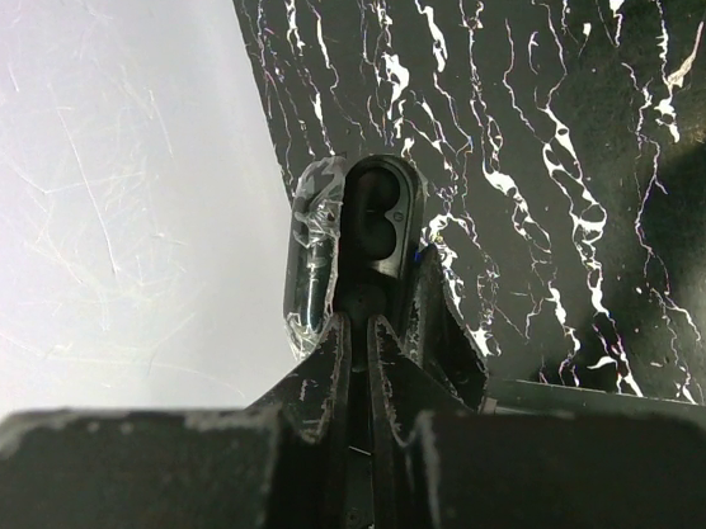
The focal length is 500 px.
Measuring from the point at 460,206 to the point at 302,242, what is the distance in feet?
1.017

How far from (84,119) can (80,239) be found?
13.1 centimetres

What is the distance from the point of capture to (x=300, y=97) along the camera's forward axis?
1.846 ft

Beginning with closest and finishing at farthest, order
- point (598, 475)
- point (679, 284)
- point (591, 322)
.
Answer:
1. point (598, 475)
2. point (679, 284)
3. point (591, 322)

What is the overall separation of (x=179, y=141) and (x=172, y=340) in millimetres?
240

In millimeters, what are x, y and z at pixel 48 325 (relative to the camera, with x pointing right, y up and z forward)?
(-315, -63, 520)

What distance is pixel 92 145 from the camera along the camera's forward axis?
55.1 centimetres

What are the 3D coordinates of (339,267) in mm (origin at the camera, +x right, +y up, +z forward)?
(-4, -1, 151)

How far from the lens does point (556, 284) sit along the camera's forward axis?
1.246ft

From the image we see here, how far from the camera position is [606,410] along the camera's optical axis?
38.2cm

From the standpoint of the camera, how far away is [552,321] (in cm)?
39.2

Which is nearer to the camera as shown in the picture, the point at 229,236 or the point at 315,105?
the point at 315,105

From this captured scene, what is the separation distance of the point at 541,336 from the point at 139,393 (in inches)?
17.33

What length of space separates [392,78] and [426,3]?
0.230 feet

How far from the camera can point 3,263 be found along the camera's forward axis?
499 mm

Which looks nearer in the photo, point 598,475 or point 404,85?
point 598,475

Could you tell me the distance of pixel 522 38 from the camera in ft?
1.134

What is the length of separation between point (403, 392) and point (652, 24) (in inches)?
11.96

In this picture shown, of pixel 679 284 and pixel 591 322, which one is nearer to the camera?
pixel 679 284

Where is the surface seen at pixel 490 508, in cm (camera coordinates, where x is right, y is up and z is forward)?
(0.9, -1.5, 3.0)

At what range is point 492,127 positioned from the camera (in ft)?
1.263

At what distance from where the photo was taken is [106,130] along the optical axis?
0.559 m

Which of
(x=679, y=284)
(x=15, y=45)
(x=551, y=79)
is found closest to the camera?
(x=679, y=284)
